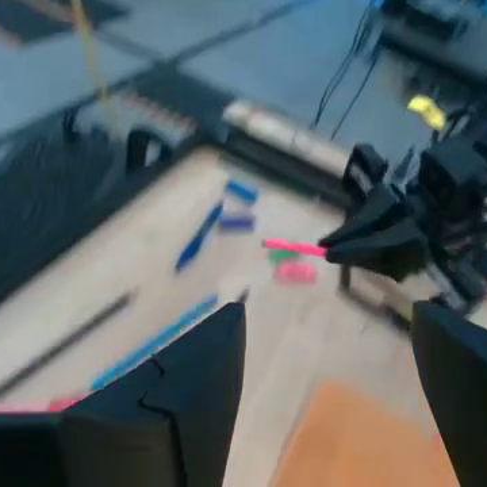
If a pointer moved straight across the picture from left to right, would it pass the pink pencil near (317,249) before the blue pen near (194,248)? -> no
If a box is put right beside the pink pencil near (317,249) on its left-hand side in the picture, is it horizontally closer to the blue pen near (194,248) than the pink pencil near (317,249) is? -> yes
